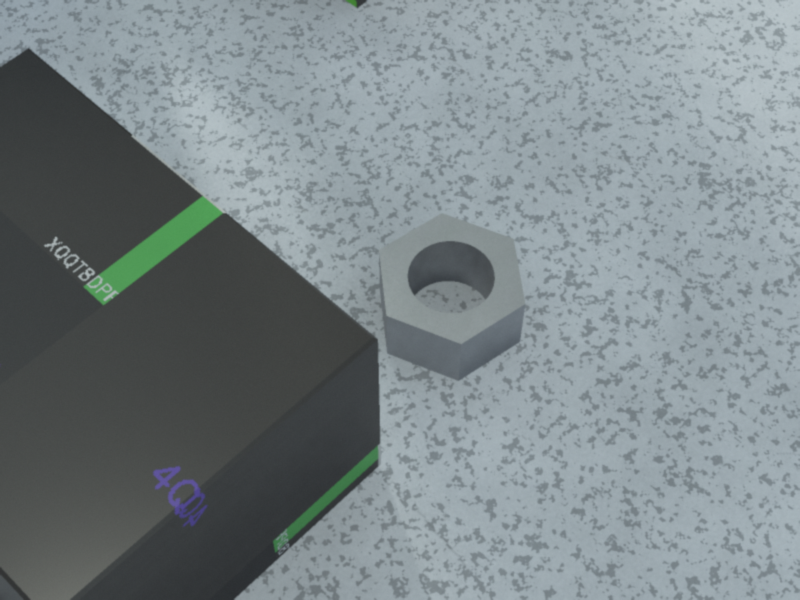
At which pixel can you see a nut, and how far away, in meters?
(454, 262), 0.338 meters

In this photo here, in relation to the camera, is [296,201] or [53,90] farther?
[296,201]

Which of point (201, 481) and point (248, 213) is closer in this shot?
point (201, 481)

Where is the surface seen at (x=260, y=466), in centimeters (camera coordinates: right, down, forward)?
(-2.7, 3.2, 26.6)

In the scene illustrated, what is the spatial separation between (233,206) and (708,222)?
4.76 inches

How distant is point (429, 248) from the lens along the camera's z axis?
0.331 meters

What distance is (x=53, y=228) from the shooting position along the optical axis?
28.5 cm

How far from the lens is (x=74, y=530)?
0.249 metres

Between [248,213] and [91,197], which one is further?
[248,213]

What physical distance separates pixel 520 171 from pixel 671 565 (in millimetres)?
112

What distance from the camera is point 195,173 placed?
36.3 cm

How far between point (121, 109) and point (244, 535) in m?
0.143

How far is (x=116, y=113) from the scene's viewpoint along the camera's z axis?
37.4cm

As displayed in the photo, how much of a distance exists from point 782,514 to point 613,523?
38 mm

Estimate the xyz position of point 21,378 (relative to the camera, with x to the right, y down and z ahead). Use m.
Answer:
(-0.072, 0.015, 0.266)

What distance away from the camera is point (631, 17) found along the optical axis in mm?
394

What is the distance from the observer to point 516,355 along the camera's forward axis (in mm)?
333

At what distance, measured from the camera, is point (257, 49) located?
38.7 centimetres
